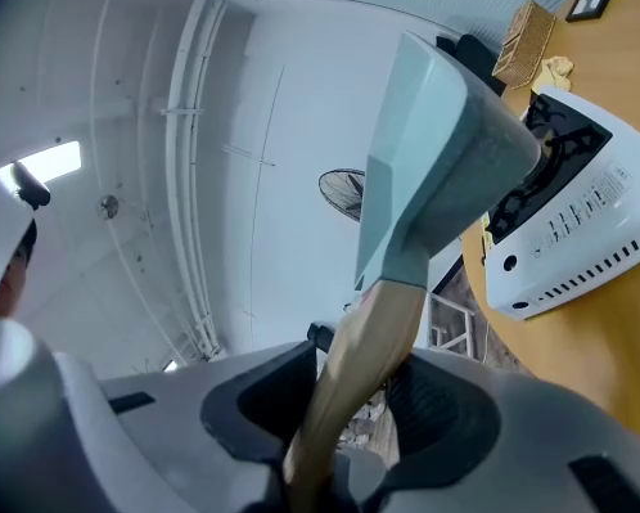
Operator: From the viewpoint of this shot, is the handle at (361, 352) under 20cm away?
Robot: Yes
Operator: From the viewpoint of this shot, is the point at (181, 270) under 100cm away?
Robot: No
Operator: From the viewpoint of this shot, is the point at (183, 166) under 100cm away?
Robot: No
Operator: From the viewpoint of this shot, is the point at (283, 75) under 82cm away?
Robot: No
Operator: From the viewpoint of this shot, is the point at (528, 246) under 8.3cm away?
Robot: No
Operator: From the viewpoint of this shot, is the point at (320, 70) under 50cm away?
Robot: No
